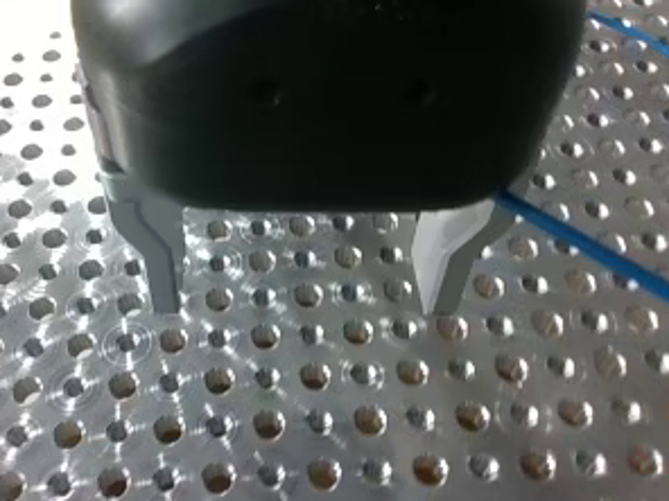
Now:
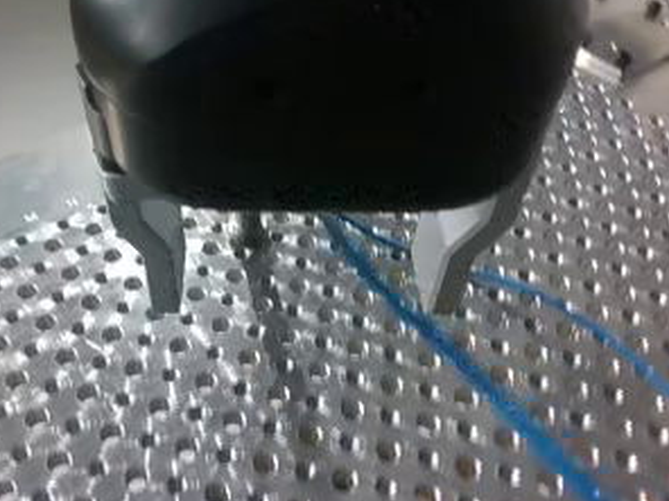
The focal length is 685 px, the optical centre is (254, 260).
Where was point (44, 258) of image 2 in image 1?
[9, 94]
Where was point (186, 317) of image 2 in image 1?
hidden
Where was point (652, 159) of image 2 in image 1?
out of view
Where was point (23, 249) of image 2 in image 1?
out of view
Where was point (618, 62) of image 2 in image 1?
out of view
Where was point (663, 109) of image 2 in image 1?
out of view
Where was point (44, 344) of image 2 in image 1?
[37, 172]
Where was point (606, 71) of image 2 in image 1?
out of view
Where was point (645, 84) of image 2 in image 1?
out of view
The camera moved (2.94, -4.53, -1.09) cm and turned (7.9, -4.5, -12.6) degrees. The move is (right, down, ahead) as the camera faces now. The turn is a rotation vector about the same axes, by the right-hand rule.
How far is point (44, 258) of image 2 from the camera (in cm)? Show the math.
In image 1: (9, 94)
Lens distortion: small
Without the rotation = (9, 94) rotated by (-7.9, 4.5, 12.6) degrees = (103, 152)
Parallax in y = 152 - 258 = -106 px
Pixels from centre = 152 - 260 = -108 px
Depth = (focal length * move down - pixels from centre * move ahead) / parallax = (685 * (-4.53) - (-108) * (-1.09)) / (-106) = (-3103.05 - 117.72) / (-106) = -3220.77 / (-106) = 30.4 cm
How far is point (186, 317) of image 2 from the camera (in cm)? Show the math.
In image 1: hidden, so can't triangulate
Estimated depth ≈ 28.9 cm
